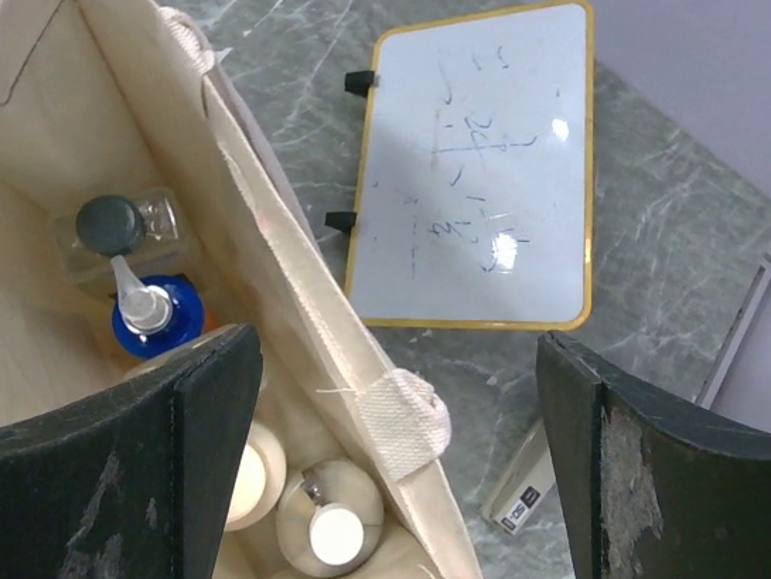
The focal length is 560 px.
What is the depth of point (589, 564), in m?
0.107
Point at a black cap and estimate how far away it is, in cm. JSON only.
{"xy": [109, 221], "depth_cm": 31.8}
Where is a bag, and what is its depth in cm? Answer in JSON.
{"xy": [94, 91], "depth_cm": 29.8}
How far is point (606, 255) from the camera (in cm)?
59.5
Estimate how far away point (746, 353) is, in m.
0.635
